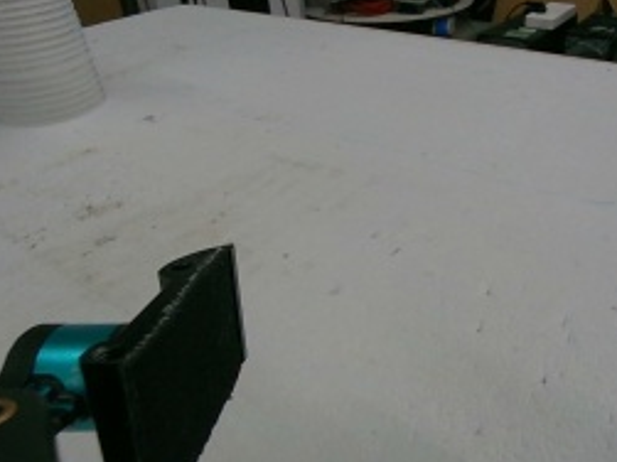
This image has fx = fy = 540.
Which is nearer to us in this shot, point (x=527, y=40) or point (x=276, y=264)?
The nearer one is point (x=276, y=264).
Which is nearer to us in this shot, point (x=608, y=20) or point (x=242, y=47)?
The nearer one is point (x=242, y=47).
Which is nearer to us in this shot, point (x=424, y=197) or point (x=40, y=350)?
The nearer one is point (x=40, y=350).
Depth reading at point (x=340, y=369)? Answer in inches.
Point (x=340, y=369) sits about 6.5 inches away.
